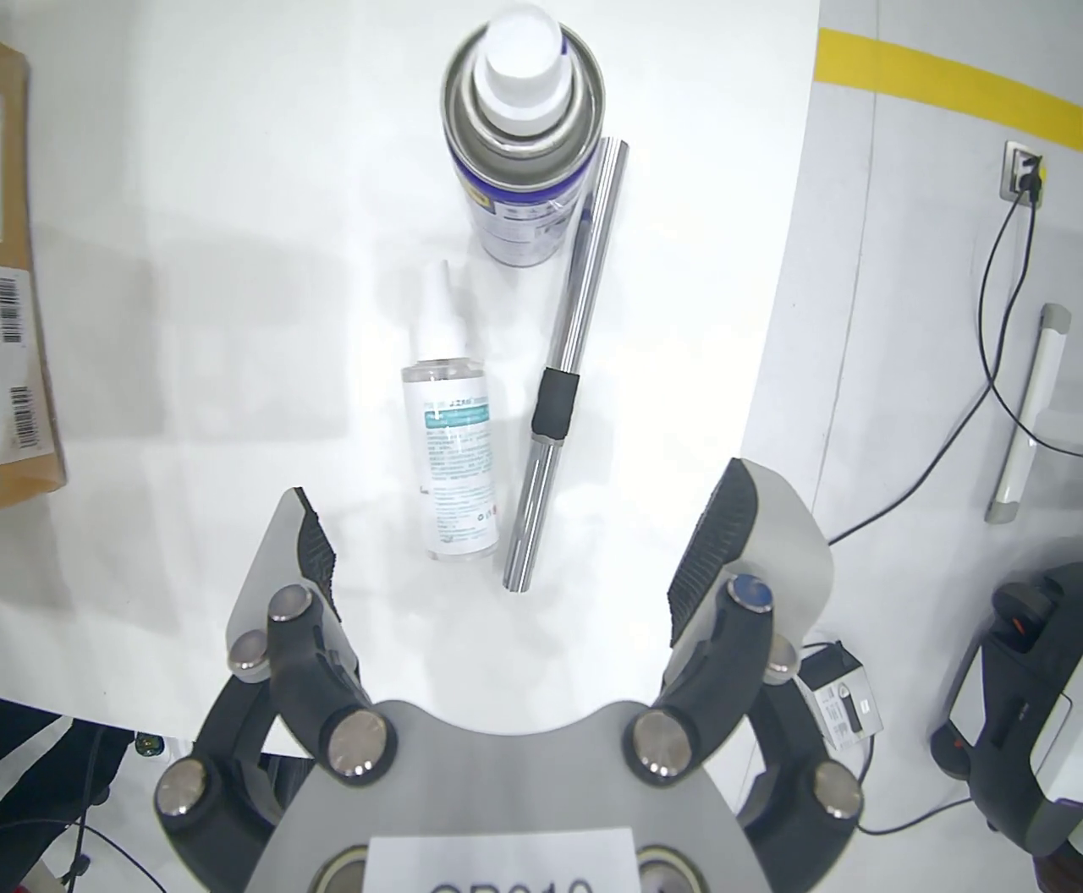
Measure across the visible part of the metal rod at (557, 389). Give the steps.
True size ~ 23.4 cm
Edges: (512, 591), (613, 140)
Size in the image = sqrt((613 - 512)**2 + (591 - 140)**2) = 462 px
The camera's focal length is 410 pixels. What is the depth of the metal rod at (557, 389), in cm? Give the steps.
Distance = focal length * true size / size in the image = 410 * 23.4 / 462 = 20.8 cm
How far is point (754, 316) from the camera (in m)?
0.211
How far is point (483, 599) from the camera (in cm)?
24.9
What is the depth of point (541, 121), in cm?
10.0
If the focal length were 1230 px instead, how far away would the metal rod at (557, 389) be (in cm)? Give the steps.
Distance = focal length * true size / size in the image = 1230 * 23.4 / 462 = 62.3 cm
